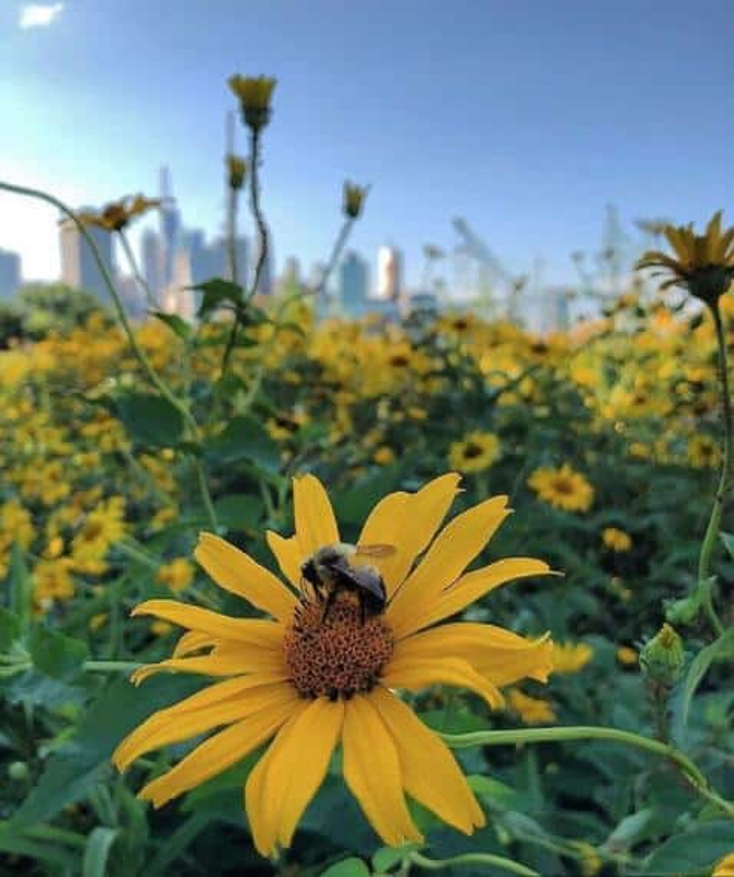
depth diff the green leaf at (x=95, y=745) - the yellow petal at (x=200, y=716): 0.074 m
distance camera to the flower disc florets at (x=335, y=648): 0.261 m
sensor-to-bee distance: 0.258 m
